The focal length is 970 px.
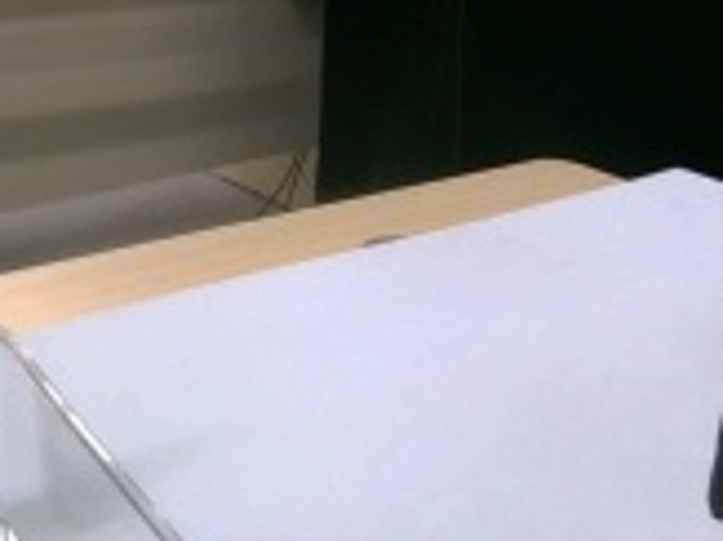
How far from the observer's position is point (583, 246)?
0.599m

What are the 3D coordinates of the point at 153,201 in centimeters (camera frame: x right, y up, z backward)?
(-50.7, 16.7, -228.9)

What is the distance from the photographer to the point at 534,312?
50.9cm

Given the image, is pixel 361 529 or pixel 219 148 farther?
pixel 219 148

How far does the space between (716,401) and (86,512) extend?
29.8 centimetres

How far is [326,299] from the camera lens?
49.6 centimetres

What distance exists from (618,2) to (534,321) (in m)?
1.178

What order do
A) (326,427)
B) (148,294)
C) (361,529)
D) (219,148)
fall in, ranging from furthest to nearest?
(219,148) > (148,294) > (326,427) > (361,529)

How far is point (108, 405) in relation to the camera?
14.98 inches

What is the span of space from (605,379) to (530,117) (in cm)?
130.2

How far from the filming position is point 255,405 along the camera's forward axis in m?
0.396

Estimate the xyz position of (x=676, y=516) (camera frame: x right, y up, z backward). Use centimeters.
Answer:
(10.8, -8.7, -36.8)

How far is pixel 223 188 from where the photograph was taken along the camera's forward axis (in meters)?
2.407

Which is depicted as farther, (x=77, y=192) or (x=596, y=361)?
(x=77, y=192)

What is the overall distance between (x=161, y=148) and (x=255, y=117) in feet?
0.771

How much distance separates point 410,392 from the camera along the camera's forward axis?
16.61 inches

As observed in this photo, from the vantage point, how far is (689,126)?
1.504 m

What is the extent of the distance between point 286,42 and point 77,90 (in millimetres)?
493

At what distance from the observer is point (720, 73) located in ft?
4.765

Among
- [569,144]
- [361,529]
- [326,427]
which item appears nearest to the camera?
[361,529]

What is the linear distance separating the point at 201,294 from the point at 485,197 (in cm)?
29.5

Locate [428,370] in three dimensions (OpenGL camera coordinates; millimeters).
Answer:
(27, -44, -442)
